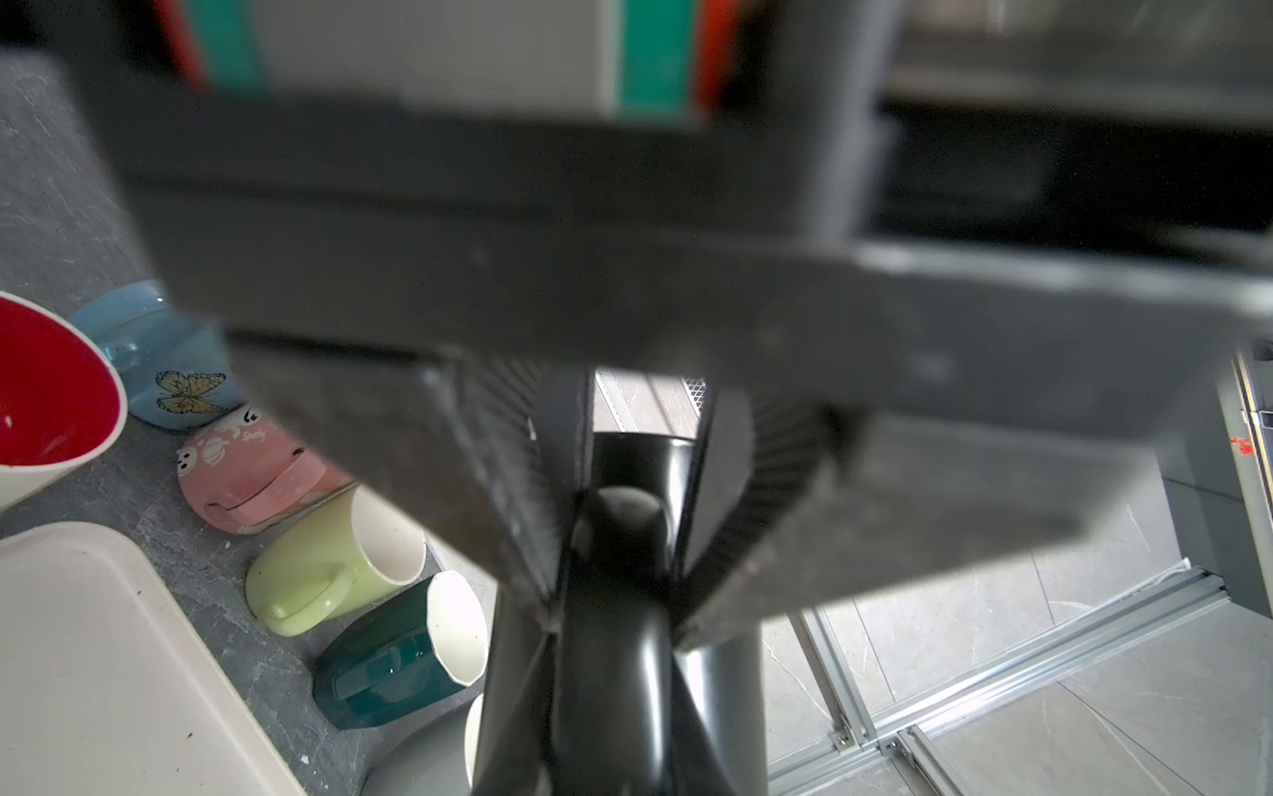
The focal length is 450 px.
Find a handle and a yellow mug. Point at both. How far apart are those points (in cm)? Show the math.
Handle: at (289, 625), depth ≈ 29.9 cm
Yellow mug: at (347, 556), depth ≈ 30.1 cm
Difference across the image ≈ 5.7 cm
Depth difference = 30.1 - 29.9 = 0.2 cm
Straight-line distance = sqrt(difference across the image^2 + depth difference^2) = sqrt(5.7^2 + 0.2^2) = 5.7 cm
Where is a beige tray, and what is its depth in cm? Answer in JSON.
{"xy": [126, 714], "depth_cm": 23.6}
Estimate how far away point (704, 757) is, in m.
0.064
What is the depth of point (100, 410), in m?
0.219
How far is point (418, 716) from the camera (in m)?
0.426
